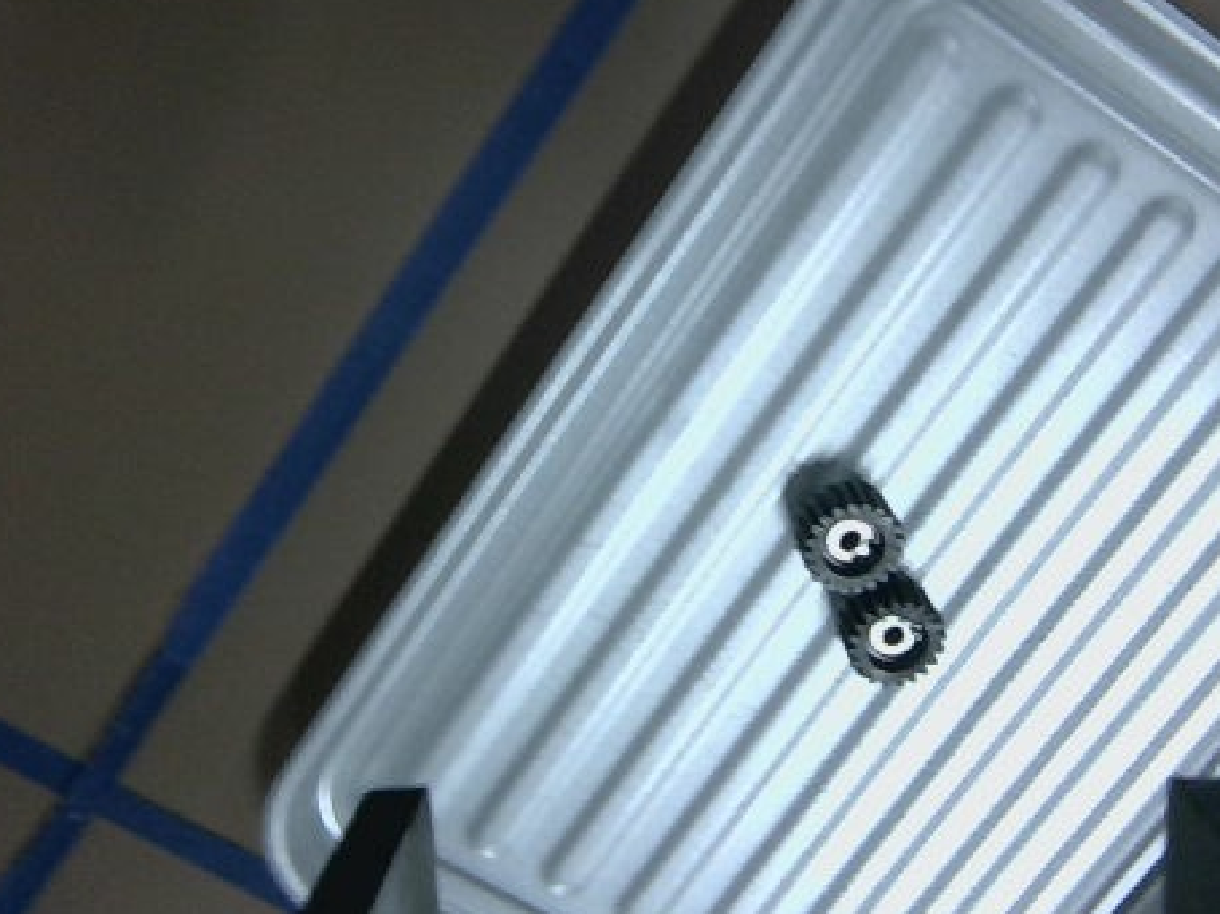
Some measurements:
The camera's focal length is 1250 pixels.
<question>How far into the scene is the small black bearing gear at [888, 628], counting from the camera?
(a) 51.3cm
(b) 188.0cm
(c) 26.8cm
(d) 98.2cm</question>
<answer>(c)</answer>
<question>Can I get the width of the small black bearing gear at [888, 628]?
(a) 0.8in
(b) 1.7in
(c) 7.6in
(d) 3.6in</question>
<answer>(a)</answer>
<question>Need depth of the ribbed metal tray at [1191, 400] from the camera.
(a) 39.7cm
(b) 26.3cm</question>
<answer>(b)</answer>
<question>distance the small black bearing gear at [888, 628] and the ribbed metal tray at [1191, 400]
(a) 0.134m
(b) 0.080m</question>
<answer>(b)</answer>
